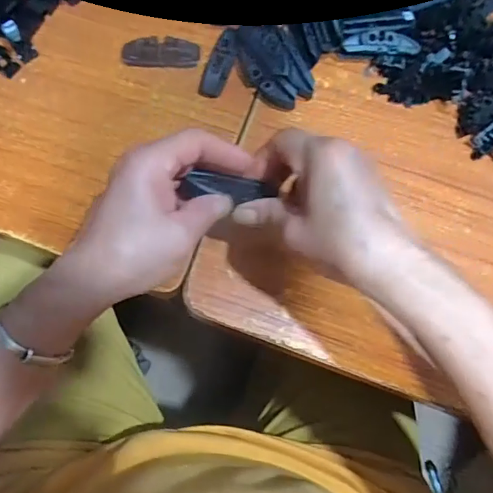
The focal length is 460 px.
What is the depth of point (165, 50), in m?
0.419
